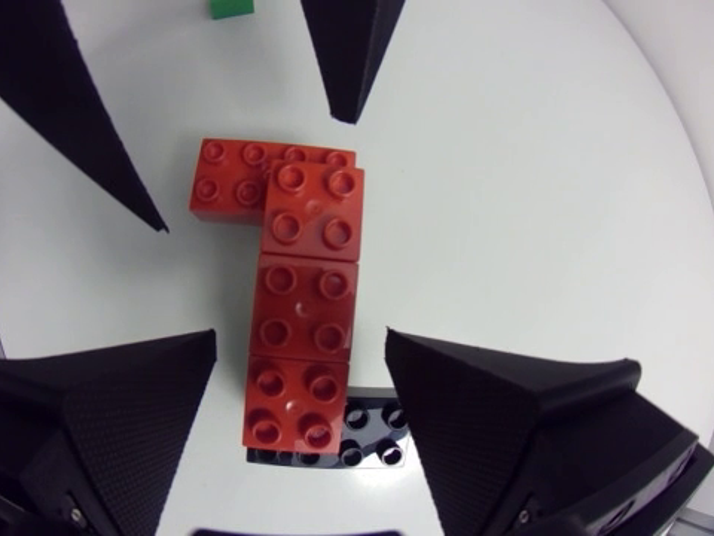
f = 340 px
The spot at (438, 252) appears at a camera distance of 195 millimeters.
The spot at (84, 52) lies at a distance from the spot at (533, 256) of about 373 millimeters.
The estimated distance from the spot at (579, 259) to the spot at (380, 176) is 167 millimeters.
